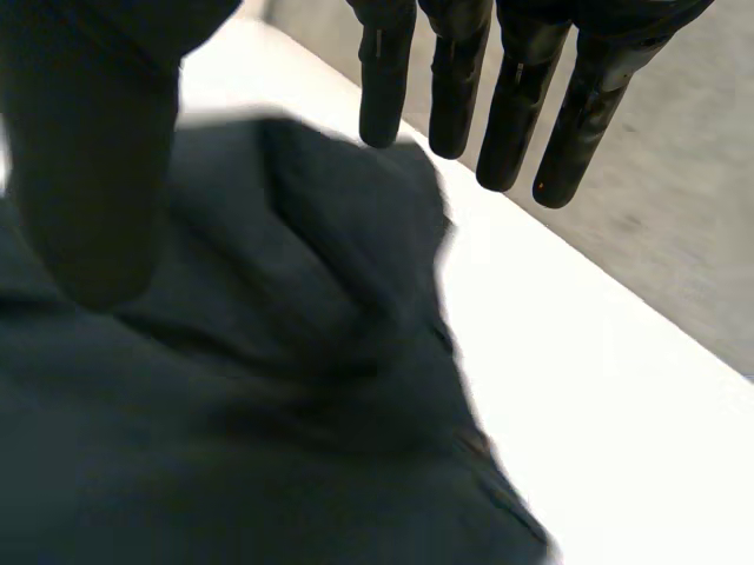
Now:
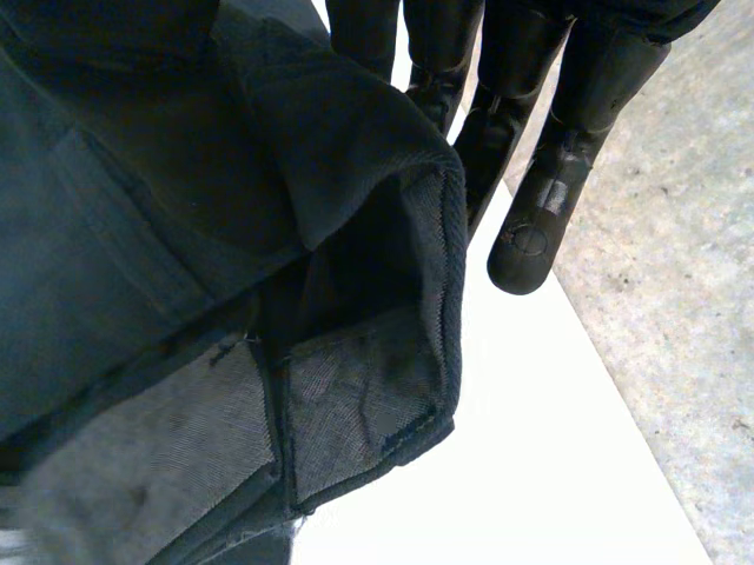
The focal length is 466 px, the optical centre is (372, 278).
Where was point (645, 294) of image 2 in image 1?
[655, 225]
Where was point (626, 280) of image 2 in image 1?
[632, 220]
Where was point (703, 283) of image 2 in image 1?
[702, 192]
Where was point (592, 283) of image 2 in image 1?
[603, 235]
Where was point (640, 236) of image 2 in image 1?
[626, 176]
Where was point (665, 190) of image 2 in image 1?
[629, 128]
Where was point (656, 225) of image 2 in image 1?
[637, 161]
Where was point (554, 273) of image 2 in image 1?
[565, 241]
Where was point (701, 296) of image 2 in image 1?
[705, 204]
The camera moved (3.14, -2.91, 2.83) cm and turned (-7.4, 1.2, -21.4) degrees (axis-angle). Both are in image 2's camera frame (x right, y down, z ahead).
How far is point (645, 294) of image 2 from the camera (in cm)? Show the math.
Match in image 1: (655, 225)
Lens distortion: small
Without the rotation = (655, 225) rotated by (7.4, -1.2, 21.4) degrees = (655, 271)
Shift in y = 271 − 294 = -23 px
Pixels from centre = 271 − 278 = -7 px
Depth = (focal length × move down − pixels from centre × move ahead) / shift = (466 × (-2.91) − (-7) × 2.83) / (-23) = (-1356.06 − (-19.81)) / (-23) = -1336.25 / (-23) = 58.1 cm
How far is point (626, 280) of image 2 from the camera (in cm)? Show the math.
Match in image 1: (632, 220)
Lens distortion: small
Without the rotation = (632, 220) rotated by (7.4, -1.2, 21.4) degrees = (637, 258)
Shift in y = 258 − 280 = -22 px
Pixels from centre = 258 − 278 = -20 px
Depth = (focal length × move down − pixels from centre × move ahead) / shift = (466 × (-2.91) − (-20) × 2.83) / (-22) = (-1356.06 − (-56.6)) / (-22) = -1299.46 / (-22) = 59.1 cm
